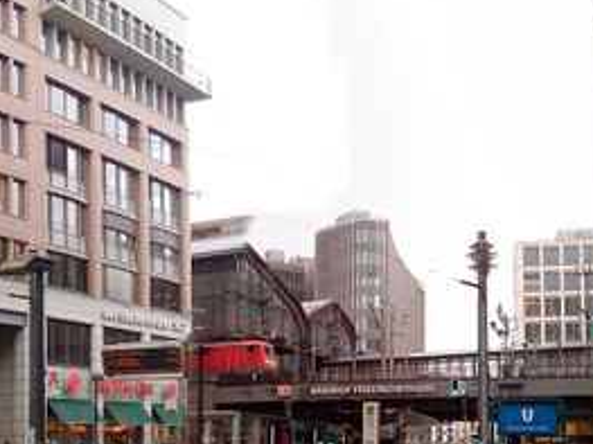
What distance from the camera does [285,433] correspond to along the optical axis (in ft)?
88.8

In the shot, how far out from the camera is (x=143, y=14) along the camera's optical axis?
70.7m

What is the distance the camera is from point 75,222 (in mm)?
62598

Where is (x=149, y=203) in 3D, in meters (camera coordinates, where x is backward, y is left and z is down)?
(-69.73, 8.57, -1.07)

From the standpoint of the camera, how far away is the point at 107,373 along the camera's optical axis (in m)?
37.9

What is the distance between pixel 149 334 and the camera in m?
68.2

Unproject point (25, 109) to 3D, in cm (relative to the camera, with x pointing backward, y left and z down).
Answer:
(-5753, 1321, -556)

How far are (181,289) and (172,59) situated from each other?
46.3ft

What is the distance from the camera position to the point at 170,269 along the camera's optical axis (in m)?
72.2

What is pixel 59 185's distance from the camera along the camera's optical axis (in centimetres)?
6113

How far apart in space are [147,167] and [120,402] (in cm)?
1404

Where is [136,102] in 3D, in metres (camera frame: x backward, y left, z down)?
(-69.31, 9.31, -6.98)

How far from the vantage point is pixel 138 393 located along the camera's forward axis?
214 ft

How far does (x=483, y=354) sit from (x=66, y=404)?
1124 inches

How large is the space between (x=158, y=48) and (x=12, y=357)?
23.0 meters

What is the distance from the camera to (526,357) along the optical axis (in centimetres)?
8184

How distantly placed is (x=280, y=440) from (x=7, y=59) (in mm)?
35312
